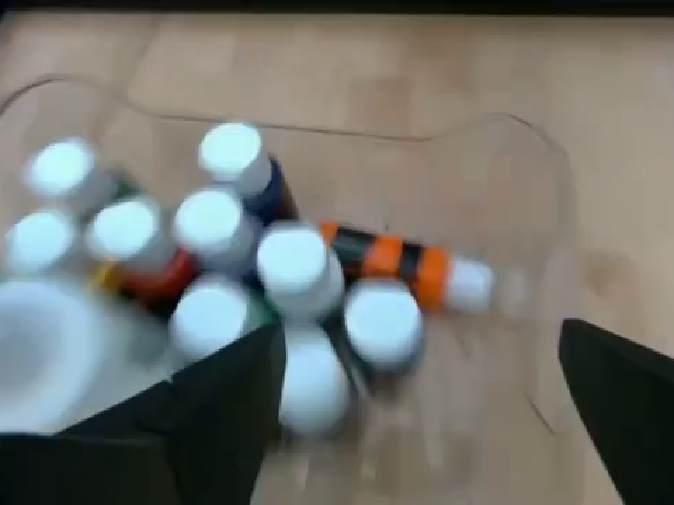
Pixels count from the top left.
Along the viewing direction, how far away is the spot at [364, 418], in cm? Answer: 23.8 cm.
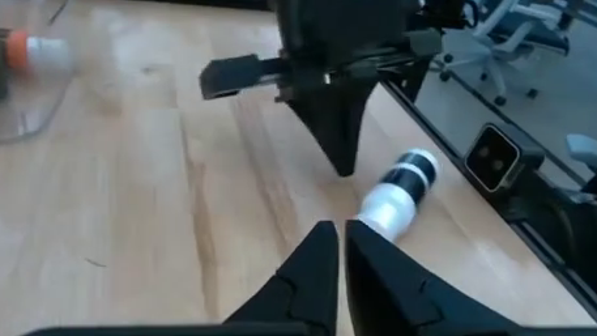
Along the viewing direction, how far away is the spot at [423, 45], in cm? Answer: 32.0 cm.
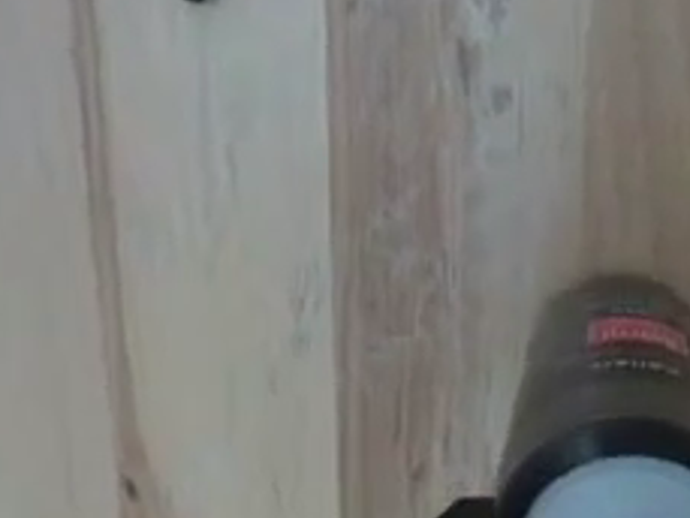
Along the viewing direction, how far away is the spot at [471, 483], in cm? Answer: 20.0 cm.
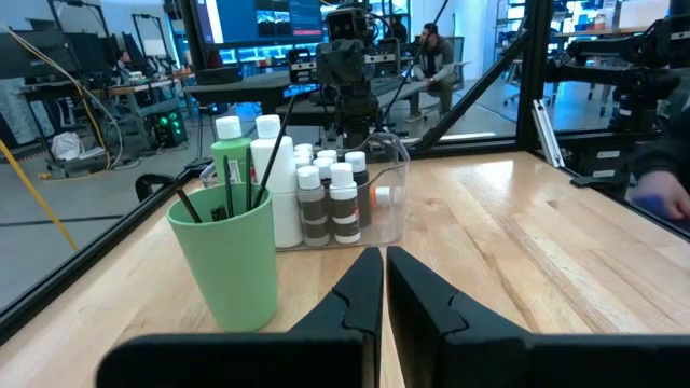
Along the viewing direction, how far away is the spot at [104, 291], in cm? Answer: 40.5 cm.
